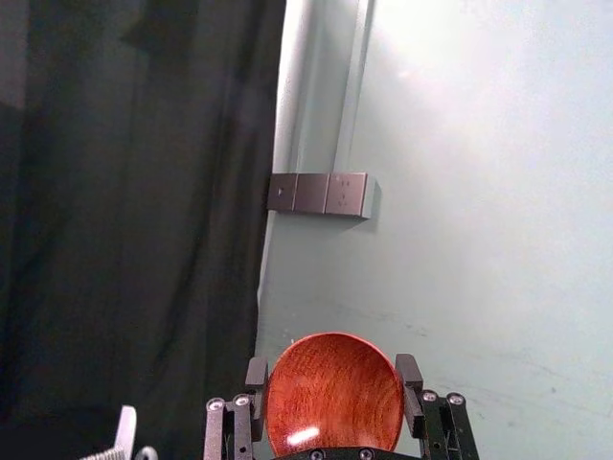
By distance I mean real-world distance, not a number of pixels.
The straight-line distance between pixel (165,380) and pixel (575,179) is 88.3 cm.
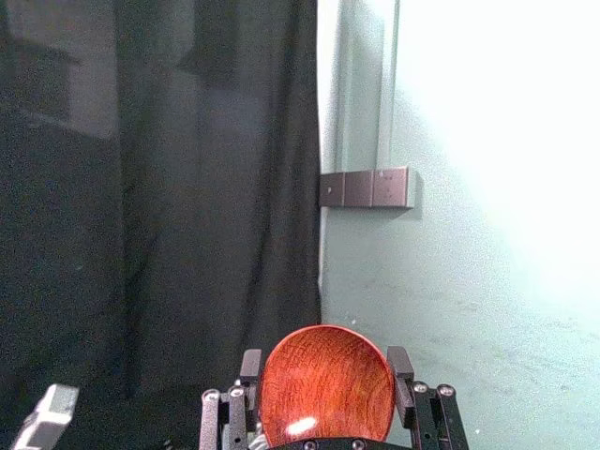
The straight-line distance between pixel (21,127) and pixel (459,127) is 82.9 cm.
